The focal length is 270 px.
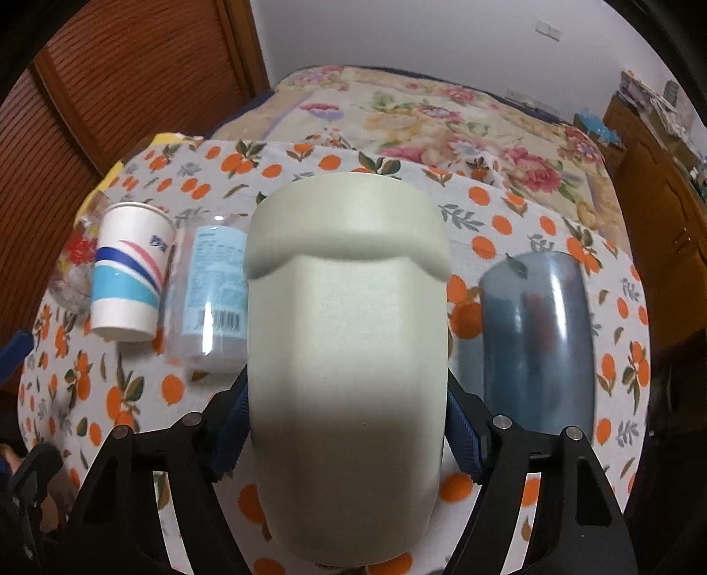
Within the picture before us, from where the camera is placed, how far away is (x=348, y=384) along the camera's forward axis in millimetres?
73

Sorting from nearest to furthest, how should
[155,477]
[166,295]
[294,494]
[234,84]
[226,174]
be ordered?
[294,494], [155,477], [166,295], [226,174], [234,84]

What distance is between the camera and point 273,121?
0.669 m

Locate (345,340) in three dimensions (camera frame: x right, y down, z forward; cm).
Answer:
(0.0, 1.3, 7.5)

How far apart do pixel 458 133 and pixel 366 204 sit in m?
0.797

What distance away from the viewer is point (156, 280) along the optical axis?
0.152 m

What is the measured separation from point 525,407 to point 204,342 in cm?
14.3

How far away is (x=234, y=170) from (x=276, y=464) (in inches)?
9.76

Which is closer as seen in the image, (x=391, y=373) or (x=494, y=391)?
(x=391, y=373)

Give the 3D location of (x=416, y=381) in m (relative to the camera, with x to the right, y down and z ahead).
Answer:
(0.021, 0.027, 0.077)

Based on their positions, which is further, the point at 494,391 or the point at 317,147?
the point at 317,147

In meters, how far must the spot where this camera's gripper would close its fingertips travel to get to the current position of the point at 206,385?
0.093

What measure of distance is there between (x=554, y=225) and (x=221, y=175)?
0.316m

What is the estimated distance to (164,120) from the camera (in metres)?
0.587

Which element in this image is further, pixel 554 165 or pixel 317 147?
pixel 554 165

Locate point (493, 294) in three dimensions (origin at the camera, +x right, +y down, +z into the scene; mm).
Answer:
(74, 1, 123)

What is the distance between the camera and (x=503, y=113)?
72.5 centimetres

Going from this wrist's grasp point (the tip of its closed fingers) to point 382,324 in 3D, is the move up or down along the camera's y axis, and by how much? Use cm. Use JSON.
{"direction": "up", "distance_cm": 2.7}

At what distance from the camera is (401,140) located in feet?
2.084

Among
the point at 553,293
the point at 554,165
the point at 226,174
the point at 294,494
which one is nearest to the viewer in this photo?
the point at 294,494

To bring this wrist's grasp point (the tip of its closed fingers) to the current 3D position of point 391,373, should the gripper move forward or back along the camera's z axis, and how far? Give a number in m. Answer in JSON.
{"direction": "back", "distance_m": 0.054}

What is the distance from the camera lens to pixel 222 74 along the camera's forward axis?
2.324 ft

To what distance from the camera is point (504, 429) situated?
6.7 cm

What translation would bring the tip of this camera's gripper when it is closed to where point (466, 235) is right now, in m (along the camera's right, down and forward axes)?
(0.087, -0.078, 0.054)

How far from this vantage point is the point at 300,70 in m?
0.909

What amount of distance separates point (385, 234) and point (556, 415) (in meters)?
0.103

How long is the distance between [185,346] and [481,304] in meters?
0.154
